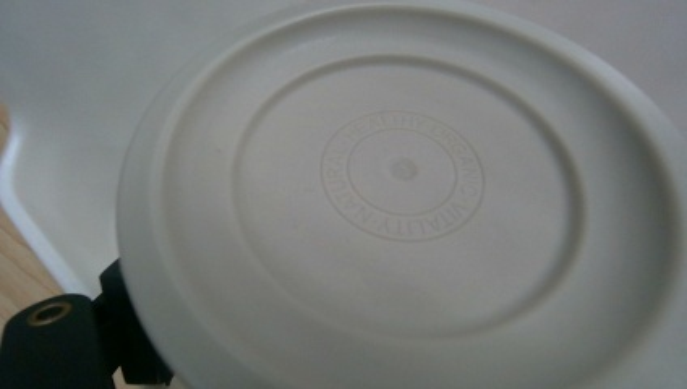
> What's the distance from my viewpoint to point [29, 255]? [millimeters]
135
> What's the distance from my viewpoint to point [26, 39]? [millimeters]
199
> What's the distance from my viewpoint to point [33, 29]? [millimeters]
204
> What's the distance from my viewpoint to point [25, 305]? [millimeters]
126
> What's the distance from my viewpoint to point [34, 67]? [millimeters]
188
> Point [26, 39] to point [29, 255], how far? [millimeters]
141
